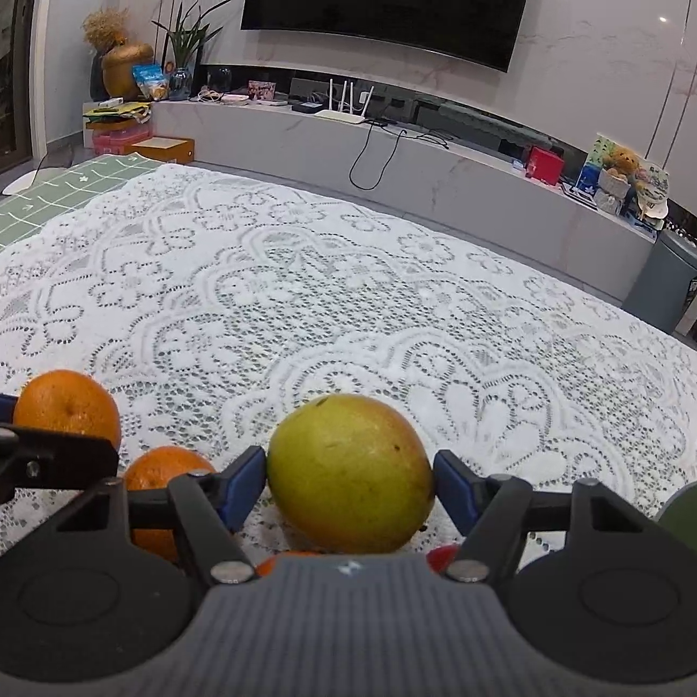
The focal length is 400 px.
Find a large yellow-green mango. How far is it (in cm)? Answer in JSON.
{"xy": [351, 474], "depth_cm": 12.1}
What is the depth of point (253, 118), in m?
1.504
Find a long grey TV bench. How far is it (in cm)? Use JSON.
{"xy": [410, 160], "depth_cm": 143.0}
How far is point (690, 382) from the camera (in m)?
0.329
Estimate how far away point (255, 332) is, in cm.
25.9
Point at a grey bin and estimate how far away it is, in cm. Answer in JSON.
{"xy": [673, 289], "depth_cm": 110.3}
